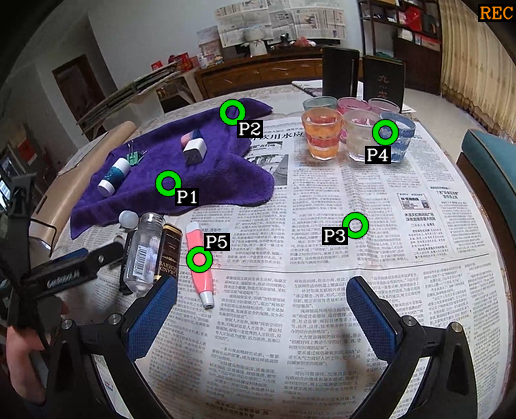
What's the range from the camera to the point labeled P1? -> 0.197m
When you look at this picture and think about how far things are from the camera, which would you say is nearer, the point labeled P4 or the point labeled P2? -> the point labeled P4
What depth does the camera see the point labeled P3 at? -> 0.162m
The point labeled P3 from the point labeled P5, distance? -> 0.138m
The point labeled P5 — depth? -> 0.162m
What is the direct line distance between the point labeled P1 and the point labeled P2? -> 0.179m
